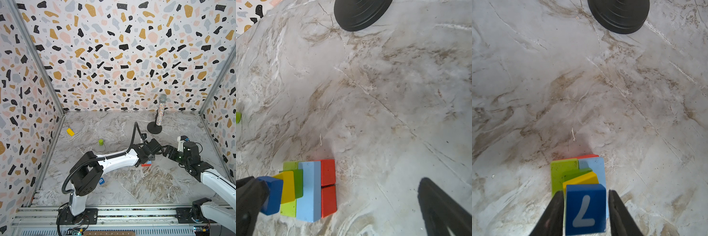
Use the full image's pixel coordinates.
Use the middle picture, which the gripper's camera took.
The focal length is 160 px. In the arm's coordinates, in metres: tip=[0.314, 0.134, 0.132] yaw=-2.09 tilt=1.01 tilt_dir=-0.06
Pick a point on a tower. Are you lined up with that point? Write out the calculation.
Tower: pixel (313, 191)
Spot straight below the gripper: (398, 176)
Error right in the image ≈ -0.089 m
Error up in the image ≈ -0.014 m
Image right, in the arm's axes = (cos(yaw), sin(yaw)) = (cos(-2.09), sin(-2.09)) = (-0.496, -0.868)
Image up, in the arm's axes = (-sin(yaw), cos(yaw)) = (0.868, -0.496)
Move = error right × image right + error up × image up = -0.089 × (-0.496, -0.868) + (-0.014) × (0.868, -0.496) = (0.032, 0.084) m
Goal = tip + move = (0.314, 0.134) + (0.032, 0.084) = (0.346, 0.218) m
Length of the move = √(0.032² + 0.084²) = 0.090 m
Lined up (within 0.02 m)? 0.090 ≥ 0.02, so no
